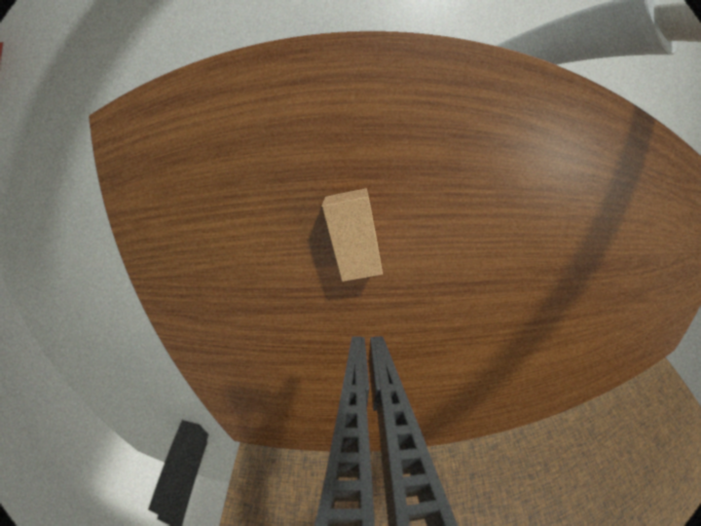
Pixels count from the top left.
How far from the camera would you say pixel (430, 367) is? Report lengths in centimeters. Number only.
29.7

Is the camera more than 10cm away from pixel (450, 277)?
yes

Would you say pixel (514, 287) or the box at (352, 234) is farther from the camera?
pixel (514, 287)

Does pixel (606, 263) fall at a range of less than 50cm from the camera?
yes

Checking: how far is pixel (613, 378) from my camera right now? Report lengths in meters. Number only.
0.375

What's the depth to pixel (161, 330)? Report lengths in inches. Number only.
11.1

